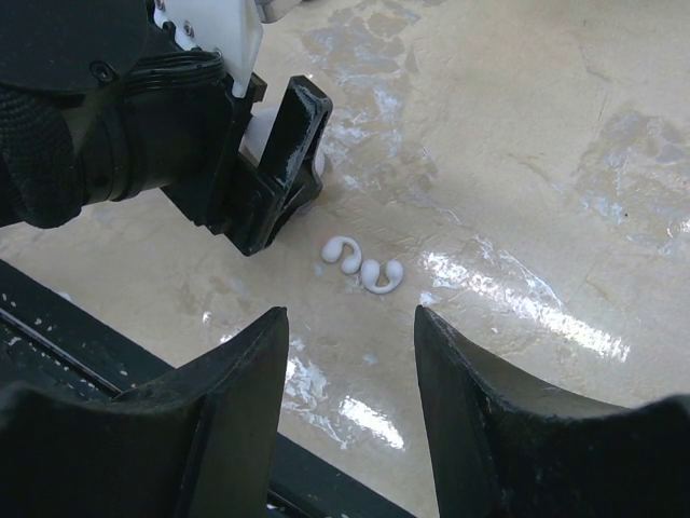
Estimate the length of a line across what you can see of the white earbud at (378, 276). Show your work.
Actual size ≈ 2.6 cm
Opposite edges: (361, 276), (402, 276)
Size in the image = 402 - 361 = 41 px
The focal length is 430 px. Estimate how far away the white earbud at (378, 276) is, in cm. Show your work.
Depth = focal length × actual size / size in the image = 430 × 2.6 / 41 = 27.3 cm
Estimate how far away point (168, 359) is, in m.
0.30
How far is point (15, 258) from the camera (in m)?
0.34
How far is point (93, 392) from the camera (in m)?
0.31
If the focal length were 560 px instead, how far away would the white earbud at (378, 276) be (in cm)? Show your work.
Depth = focal length × actual size / size in the image = 560 × 2.6 / 41 = 35.5 cm
